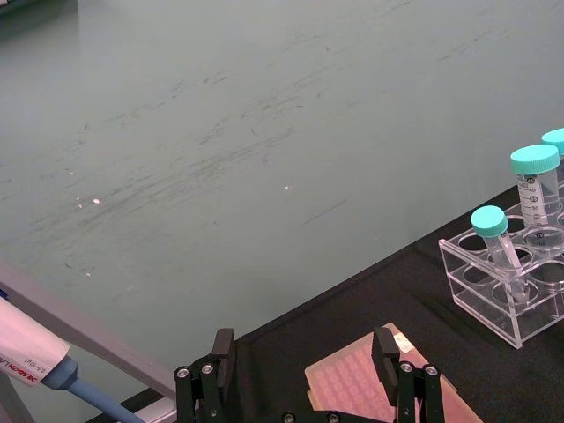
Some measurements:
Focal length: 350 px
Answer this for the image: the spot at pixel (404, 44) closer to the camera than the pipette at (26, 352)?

no

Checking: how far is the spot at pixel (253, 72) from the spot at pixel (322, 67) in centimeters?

13.6

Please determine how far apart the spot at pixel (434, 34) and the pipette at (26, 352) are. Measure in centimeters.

81.0

